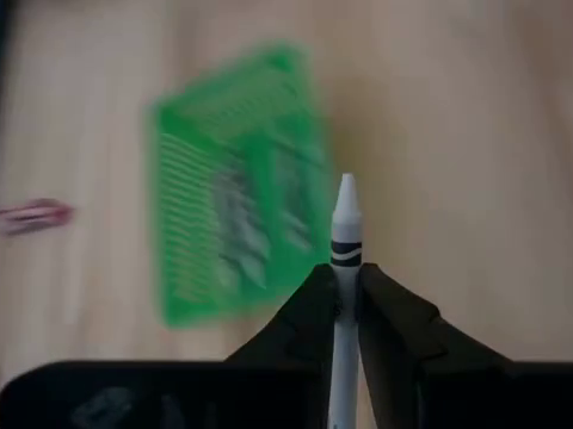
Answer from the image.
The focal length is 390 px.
depth of the pale crayon at <344, 255> (centimetres):
10.2
camera depth of pixel <162, 257> (centimetres):
23.4
pixel <162, 257>–the pale crayon at <344, 255> distance (centimetres):
15.9
